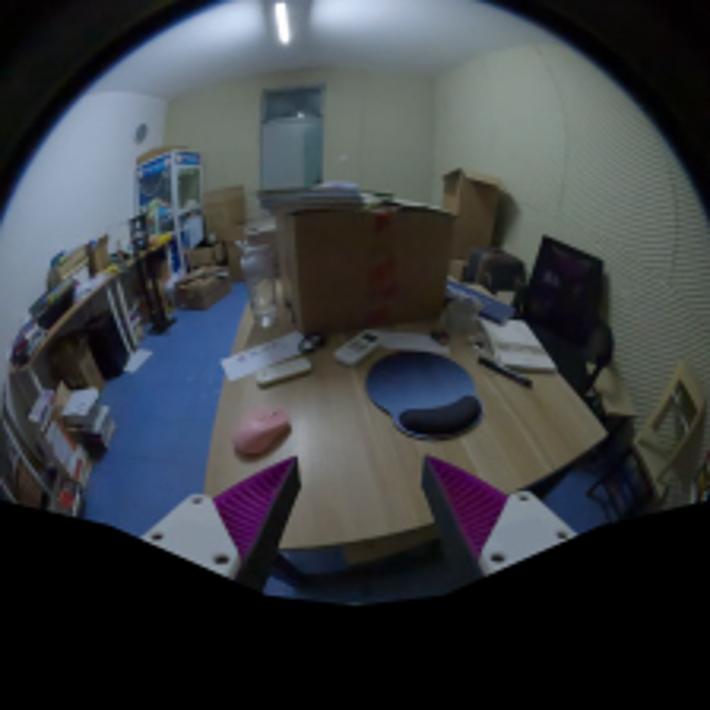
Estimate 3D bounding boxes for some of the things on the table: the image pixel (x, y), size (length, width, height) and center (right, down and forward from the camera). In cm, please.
- pink computer mouse: [261, 429]; [10.3, 6.1, 3.3]; [-15.6, 12.6, 43.1] cm
- blue mouse pad: [426, 394]; [23.7, 20.2, 2.4]; [14.2, 6.4, 52.9] cm

